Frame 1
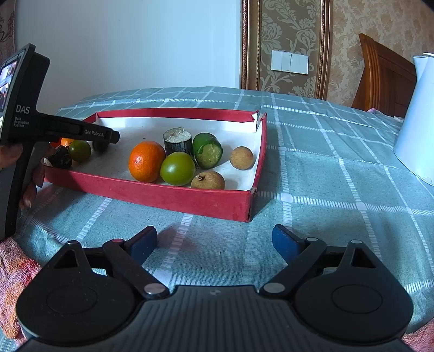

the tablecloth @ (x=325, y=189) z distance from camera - 8.1 inches
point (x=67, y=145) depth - 9.5 inches
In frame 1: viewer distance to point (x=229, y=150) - 10.5 inches
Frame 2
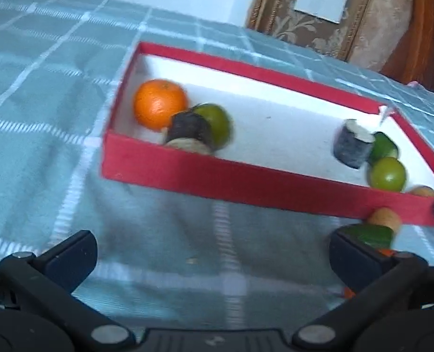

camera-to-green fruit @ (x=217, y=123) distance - 9.9 inches
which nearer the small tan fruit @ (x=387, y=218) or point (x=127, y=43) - The small tan fruit @ (x=387, y=218)
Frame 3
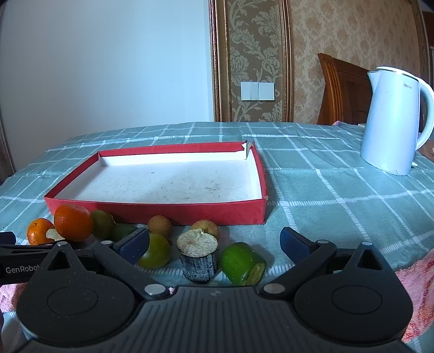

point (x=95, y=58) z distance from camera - 27.8 inches
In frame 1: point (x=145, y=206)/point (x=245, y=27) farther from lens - Point (x=245, y=27)
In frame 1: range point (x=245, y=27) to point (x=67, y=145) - 29.3 inches
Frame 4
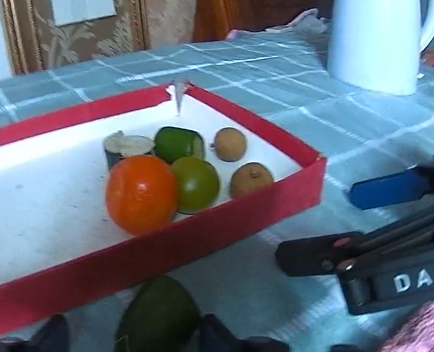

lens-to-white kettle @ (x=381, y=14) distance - 19.0 inches
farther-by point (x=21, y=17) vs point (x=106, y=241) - 19.9 inches
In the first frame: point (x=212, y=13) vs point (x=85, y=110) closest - Point (x=85, y=110)
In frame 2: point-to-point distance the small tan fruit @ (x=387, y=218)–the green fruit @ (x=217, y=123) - 5.5 inches
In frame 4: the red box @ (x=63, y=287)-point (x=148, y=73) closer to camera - The red box @ (x=63, y=287)
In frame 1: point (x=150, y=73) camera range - 32.1 inches
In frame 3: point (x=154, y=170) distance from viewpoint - 14.0 inches
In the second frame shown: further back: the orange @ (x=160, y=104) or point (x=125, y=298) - The orange @ (x=160, y=104)
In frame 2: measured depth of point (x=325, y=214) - 9.6 inches
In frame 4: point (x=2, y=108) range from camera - 17.2 inches
